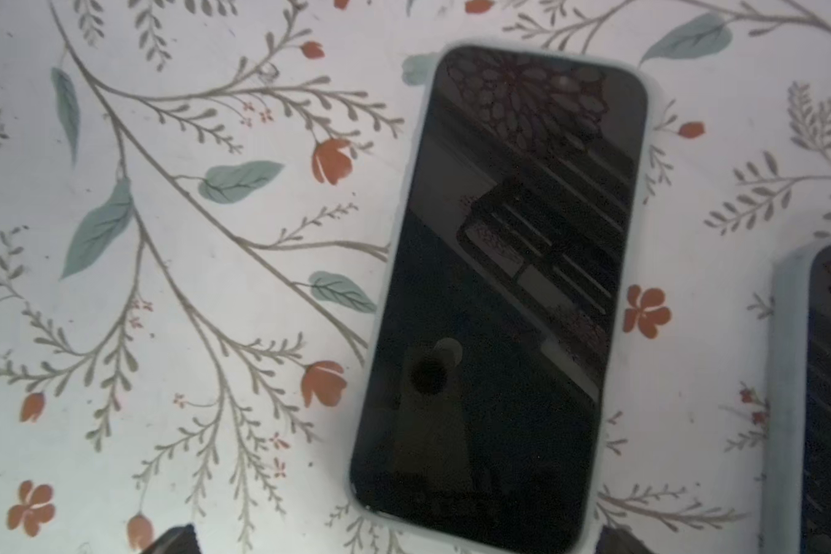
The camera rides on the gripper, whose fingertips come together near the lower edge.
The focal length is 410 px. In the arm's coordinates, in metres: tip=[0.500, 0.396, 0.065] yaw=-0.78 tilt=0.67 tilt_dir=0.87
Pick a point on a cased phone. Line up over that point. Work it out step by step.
Cased phone: at (499, 304)
Where the gripper would land: (401, 519)
Offset right in the image: about 0.031 m
Offset up in the image: about 0.060 m
Image right, in the arm's axes = (cos(yaw), sin(yaw)) = (cos(-0.78), sin(-0.78)) = (0.711, -0.703)
Image up, in the arm's axes = (-sin(yaw), cos(yaw)) = (0.703, 0.711)
Move = offset right * image right + offset up * image up = 0.031 * (0.711, -0.703) + 0.060 * (0.703, 0.711) = (0.064, 0.021) m
New position = tip + move = (0.500, 0.396) + (0.064, 0.021) = (0.564, 0.417) m
Distance to move = sqrt(0.064^2 + 0.021^2) = 0.067 m
Lined up already (within 0.02 m)? 0.067 >= 0.02, so no
